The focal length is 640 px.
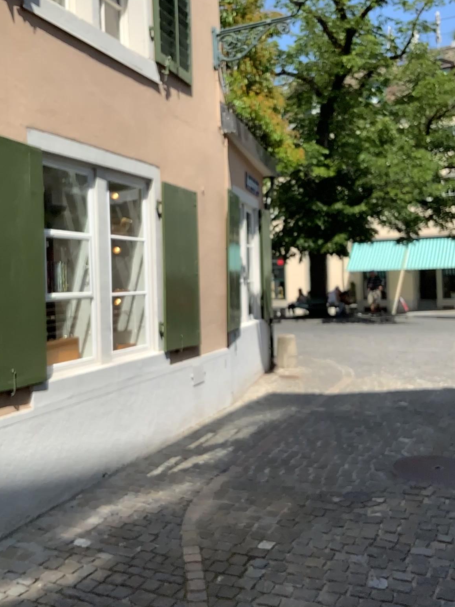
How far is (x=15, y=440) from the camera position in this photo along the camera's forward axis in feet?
12.4

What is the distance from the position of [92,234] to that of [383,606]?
325cm

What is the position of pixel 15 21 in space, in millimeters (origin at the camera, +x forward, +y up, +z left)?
(3839, 1711, 1290)

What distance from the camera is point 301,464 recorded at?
15.9ft

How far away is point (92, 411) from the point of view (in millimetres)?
4522

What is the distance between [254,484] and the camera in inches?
175

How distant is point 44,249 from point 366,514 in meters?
2.64

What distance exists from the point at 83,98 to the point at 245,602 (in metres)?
3.43

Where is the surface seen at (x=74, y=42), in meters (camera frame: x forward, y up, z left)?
(4.45, 1.84, 1.08)

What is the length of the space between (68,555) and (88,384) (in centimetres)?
124

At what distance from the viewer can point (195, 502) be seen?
414 cm

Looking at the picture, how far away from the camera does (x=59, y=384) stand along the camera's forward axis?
4.18 metres

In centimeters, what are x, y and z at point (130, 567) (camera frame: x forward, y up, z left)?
(331, -135, 50)

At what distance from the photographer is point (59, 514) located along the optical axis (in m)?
3.96

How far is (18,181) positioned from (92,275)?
3.97ft

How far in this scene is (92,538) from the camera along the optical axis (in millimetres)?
3643

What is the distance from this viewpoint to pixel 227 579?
318 cm
